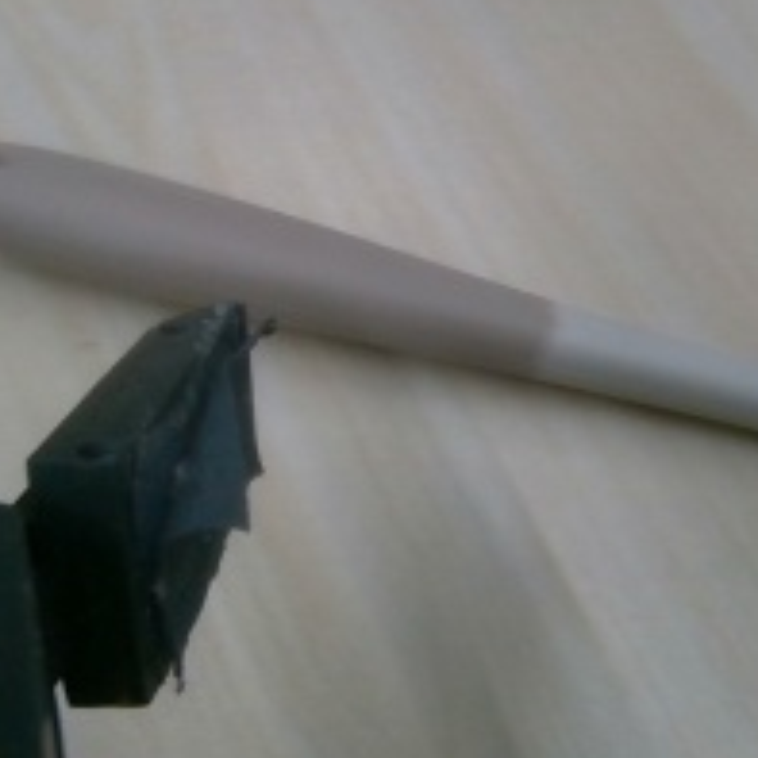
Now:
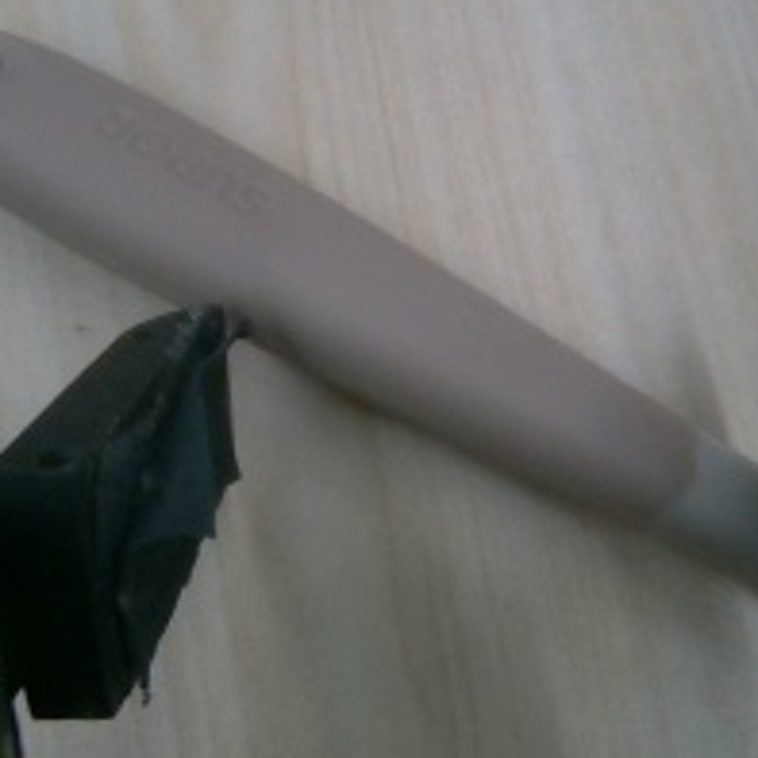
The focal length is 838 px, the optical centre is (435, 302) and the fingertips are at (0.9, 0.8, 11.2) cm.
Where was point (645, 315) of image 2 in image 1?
[496, 251]
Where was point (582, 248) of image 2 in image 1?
[445, 219]
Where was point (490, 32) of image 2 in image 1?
[339, 97]
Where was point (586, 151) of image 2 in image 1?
[425, 158]
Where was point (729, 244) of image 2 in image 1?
[540, 198]
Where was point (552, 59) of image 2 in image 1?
[387, 109]
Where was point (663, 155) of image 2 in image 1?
[479, 151]
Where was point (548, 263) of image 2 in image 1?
[421, 232]
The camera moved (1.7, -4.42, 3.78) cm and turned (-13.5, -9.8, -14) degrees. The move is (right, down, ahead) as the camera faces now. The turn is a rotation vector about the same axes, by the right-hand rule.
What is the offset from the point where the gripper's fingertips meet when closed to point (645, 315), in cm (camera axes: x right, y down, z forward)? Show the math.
Same point in image 1: (496, 251)
Lens distortion: small
Without the rotation = (496, 251) rotated by (13.5, 9.8, 14) degrees = (685, 79)
Parallax in y = 79 - 315 = -236 px
Pixels from centre = 79 - 302 = -223 px
Depth = (focal length * move down - pixels from centre * move ahead) / parallax = (838 * (-4.42) - (-223) * 3.78) / (-236) = (-3703.96 - (-842.94)) / (-236) = -2861.02 / (-236) = 12.1 cm
Right of the camera = (x - centre x) * depth / focal length = (645 - 435) * 12.1 / 838 = 3.0 cm
Down from the camera = (y - centre y) * depth / focal length = (315 - 302) * 12.1 / 838 = 0.2 cm
Offset = (right, down, depth) - fingertips = (3.0, 0.2, 12.1) - (0.9, 0.8, 11.2) = (2.1, -0.6, 0.9) cm
Is that point where the fingertips would close? maybe
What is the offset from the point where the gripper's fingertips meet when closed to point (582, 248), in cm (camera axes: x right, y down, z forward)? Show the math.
Same point in image 1: (445, 219)
Lens distortion: small
Without the rotation = (445, 219) rotated by (13.5, 9.8, 14) degrees = (640, 32)
Parallax in y = 32 - 248 = -216 px
Pixels from centre = 32 - 302 = -270 px
Depth = (focal length * move down - pixels from centre * move ahead) / parallax = (838 * (-4.42) - (-270) * 3.78) / (-216) = (-3703.96 - (-1020.6)) / (-216) = -2683.36 / (-216) = 12.4 cm
Right of the camera = (x - centre x) * depth / focal length = (582 - 435) * 12.4 / 838 = 2.2 cm
Down from the camera = (y - centre y) * depth / focal length = (248 - 302) * 12.4 / 838 = -0.8 cm
Offset = (right, down, depth) - fingertips = (2.2, -0.8, 12.4) - (0.9, 0.8, 11.2) = (1.3, -1.6, 1.2) cm
Is that point where the fingertips would close? no
